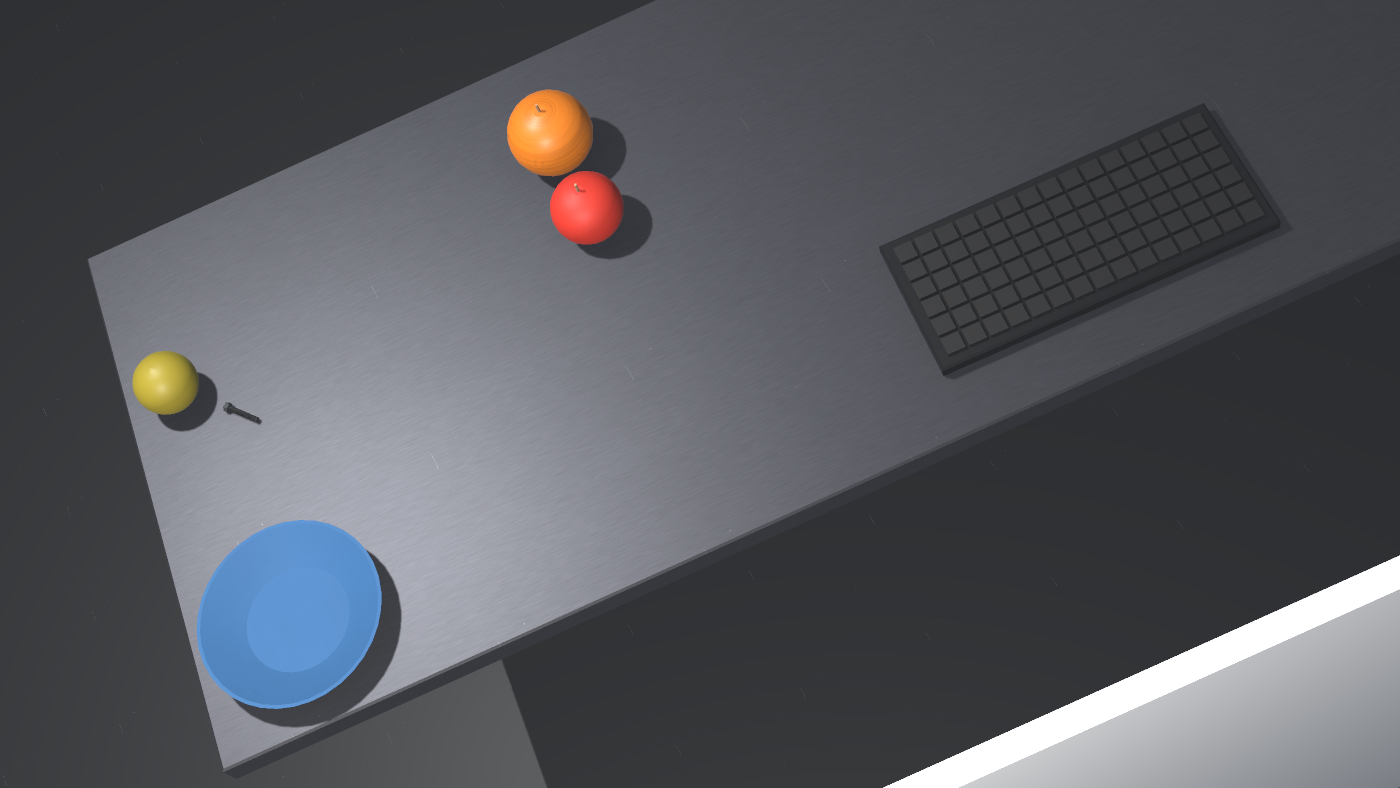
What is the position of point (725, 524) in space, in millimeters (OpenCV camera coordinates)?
(21, 106, 1423)

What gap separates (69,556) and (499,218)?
1.259 metres

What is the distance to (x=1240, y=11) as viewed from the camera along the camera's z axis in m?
1.524

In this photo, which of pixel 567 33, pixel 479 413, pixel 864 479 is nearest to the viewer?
pixel 864 479

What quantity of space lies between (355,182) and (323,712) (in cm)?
50.4

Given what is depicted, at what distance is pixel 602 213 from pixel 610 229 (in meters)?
0.020

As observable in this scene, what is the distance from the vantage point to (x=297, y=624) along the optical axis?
145.7 cm

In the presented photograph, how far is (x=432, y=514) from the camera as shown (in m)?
1.478

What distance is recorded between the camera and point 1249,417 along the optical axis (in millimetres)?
2273

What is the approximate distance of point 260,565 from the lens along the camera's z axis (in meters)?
1.478

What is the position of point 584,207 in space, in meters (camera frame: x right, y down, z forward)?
(-0.100, -0.161, 1.506)

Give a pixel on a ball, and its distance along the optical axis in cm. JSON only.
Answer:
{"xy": [165, 382], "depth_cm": 152.3}

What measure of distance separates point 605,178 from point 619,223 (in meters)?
0.041

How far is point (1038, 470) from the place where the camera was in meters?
2.299

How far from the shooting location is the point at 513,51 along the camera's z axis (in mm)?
2747

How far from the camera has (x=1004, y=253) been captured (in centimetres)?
145.4

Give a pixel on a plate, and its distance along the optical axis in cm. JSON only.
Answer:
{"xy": [289, 614], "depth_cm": 146.2}

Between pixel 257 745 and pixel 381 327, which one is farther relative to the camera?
pixel 381 327

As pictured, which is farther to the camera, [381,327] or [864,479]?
[381,327]
